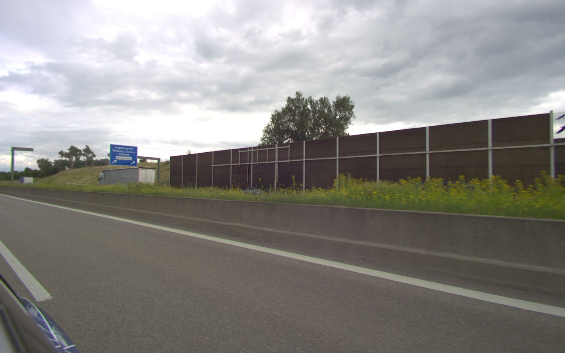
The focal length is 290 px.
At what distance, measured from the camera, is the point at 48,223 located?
10.6m

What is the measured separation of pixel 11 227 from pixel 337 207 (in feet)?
35.9

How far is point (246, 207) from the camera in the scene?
7.66m

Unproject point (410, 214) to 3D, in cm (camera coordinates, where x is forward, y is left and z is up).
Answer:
(500, -226, -65)

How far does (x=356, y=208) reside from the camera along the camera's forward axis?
18.5ft

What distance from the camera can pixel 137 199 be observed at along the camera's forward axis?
480 inches

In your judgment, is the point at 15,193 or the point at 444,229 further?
the point at 15,193

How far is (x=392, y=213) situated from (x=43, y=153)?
64.8 meters

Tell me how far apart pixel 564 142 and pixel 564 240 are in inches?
1027

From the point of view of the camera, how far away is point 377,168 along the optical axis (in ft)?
105

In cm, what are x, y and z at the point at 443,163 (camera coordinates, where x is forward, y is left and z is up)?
(2775, -1560, 105)

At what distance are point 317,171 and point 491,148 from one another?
59.2 ft

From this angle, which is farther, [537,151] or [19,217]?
[537,151]

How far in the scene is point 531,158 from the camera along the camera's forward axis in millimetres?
23593

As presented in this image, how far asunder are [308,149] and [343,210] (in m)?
32.5

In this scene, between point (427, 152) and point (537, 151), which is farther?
point (427, 152)

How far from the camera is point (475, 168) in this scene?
2602 cm

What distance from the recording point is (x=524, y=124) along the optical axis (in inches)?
942

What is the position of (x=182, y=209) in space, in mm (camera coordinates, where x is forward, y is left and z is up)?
(9686, 3155, -1089)

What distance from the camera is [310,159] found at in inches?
1492

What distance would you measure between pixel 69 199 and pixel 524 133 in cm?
3390

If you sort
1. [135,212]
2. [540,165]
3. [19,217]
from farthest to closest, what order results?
1. [540,165]
2. [19,217]
3. [135,212]

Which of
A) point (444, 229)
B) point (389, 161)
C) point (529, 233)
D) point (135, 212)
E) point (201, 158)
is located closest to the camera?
point (529, 233)
